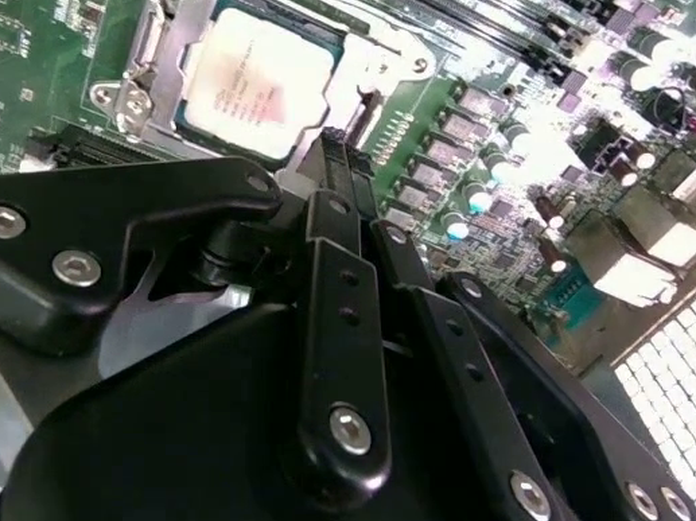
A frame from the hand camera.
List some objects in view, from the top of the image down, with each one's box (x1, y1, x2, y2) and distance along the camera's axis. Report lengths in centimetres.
- cylindrical capacitor: [633, 28, 688, 69], 16.4 cm
- cylindrical capacitor: [617, 57, 664, 92], 16.8 cm
- cylindrical capacitor: [503, 123, 533, 156], 18.1 cm
- black memory slot: [27, 125, 158, 168], 19.0 cm
- cylindrical capacitor: [626, 141, 657, 171], 18.0 cm
- cylindrical capacitor: [483, 151, 516, 183], 18.7 cm
- cylindrical capacitor: [610, 158, 639, 187], 18.5 cm
- cylindrical capacitor: [463, 182, 493, 214], 19.5 cm
- cylindrical capacitor: [534, 195, 565, 229], 19.9 cm
- cylindrical capacitor: [440, 211, 470, 241], 20.2 cm
- cylindrical capacitor: [538, 237, 568, 275], 20.7 cm

